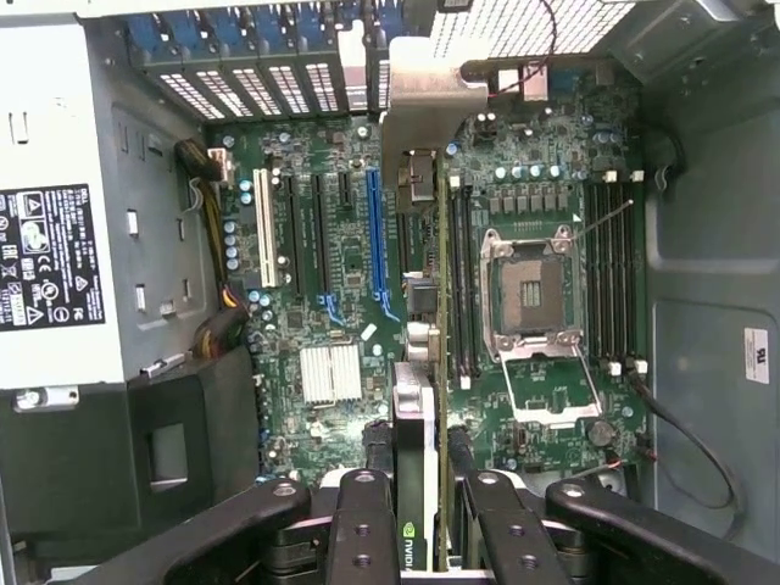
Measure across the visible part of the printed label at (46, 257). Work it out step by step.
True span ≈ 6.3 cm
Edges: (42, 188), (52, 327)
Span in the image = √((52 − 42)² + (327 − 188)²) = 139 px
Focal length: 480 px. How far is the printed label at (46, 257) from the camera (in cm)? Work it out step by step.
Depth = focal length × true span / span in the image = 480 × 6.3 / 139 = 21.8 cm
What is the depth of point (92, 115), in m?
0.214
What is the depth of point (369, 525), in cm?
8.5
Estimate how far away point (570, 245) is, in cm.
36.4
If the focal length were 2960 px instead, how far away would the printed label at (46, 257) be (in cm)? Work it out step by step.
Depth = focal length × true span / span in the image = 2960 × 6.3 / 139 = 134.2 cm
